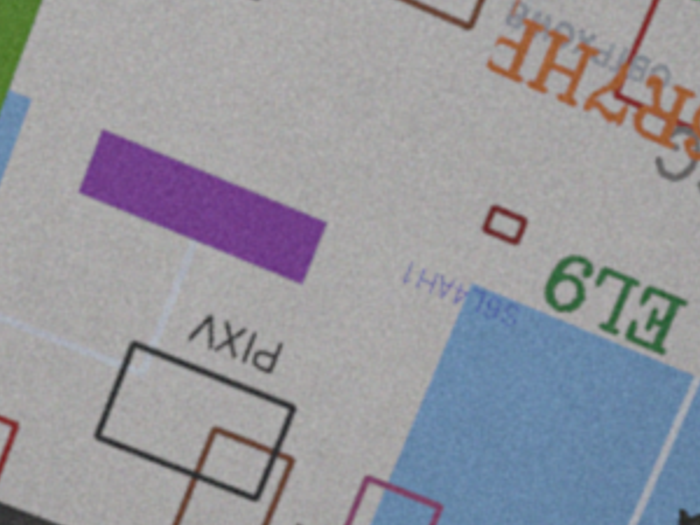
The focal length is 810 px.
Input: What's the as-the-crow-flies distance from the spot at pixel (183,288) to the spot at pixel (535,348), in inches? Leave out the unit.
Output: 2.8
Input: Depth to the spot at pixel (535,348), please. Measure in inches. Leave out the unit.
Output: 6.5
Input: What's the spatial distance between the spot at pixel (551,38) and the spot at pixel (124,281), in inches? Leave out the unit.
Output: 3.8
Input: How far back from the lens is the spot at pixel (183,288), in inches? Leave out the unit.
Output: 6.4
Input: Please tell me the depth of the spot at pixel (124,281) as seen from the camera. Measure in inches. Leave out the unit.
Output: 6.4
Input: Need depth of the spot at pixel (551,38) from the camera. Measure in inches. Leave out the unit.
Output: 6.5
